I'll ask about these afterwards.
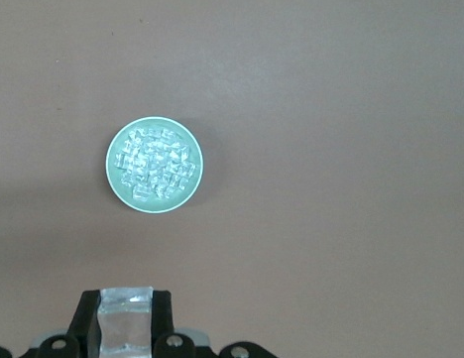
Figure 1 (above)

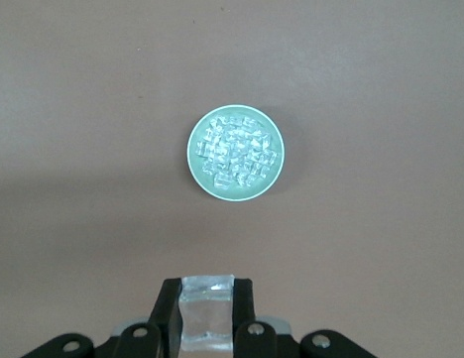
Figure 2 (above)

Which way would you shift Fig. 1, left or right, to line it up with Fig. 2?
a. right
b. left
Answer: a
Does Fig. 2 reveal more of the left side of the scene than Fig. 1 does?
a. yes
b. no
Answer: a
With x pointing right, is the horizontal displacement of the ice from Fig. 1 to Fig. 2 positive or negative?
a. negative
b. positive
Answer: b
